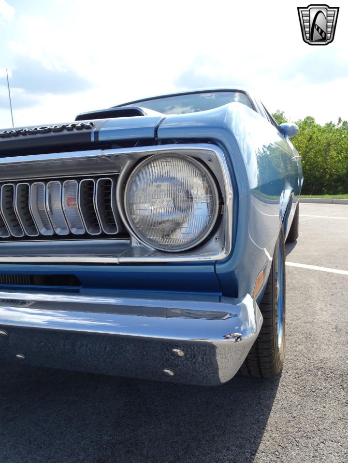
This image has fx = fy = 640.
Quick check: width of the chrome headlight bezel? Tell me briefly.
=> About 7.0 in across.
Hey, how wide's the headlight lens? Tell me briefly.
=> roughly 7.0 in
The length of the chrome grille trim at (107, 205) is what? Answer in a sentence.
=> I'd guess 4.3 in.
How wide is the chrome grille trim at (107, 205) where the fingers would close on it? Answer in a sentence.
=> I'd say 1.5 in.
